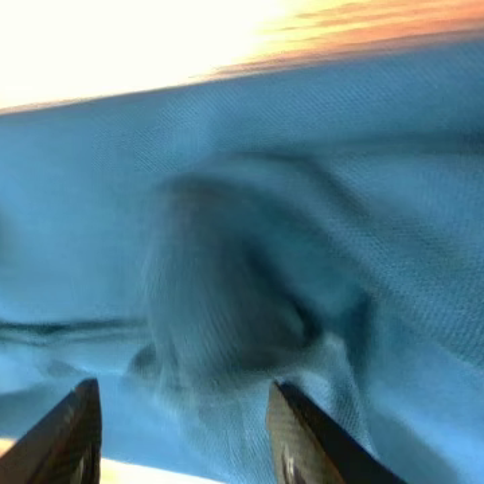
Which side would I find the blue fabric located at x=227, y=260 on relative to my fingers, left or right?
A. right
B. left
A
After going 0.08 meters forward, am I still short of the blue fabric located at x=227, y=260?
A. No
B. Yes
A
